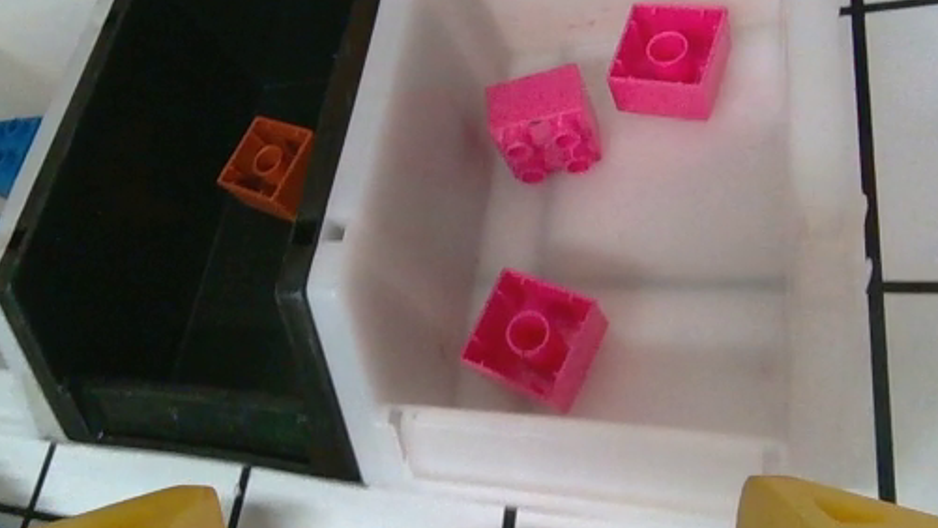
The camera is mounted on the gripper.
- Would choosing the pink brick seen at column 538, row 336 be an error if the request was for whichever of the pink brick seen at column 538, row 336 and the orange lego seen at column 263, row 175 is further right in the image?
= no
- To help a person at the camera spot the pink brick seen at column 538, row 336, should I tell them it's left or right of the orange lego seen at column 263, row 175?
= right
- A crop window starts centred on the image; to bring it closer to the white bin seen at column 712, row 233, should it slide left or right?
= right
